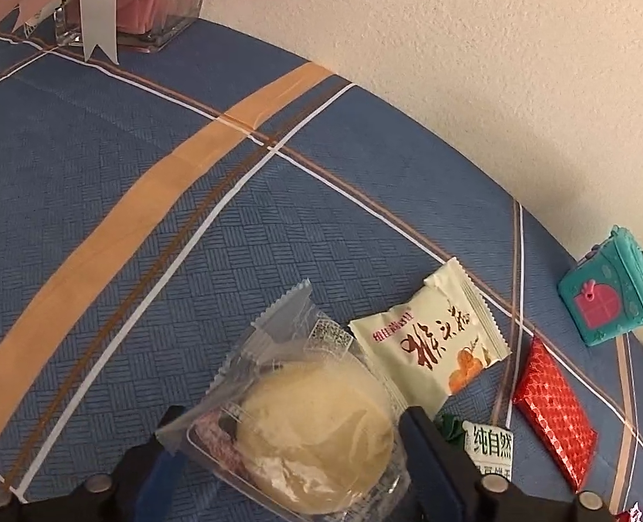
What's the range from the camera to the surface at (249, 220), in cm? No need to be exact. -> 18 cm
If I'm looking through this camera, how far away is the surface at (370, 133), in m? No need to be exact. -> 0.27 m
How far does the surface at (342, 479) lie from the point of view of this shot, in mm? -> 96 mm
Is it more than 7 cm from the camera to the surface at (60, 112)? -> yes
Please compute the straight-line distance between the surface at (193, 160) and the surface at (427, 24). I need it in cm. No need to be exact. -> 23 cm
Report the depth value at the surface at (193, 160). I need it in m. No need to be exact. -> 0.19 m
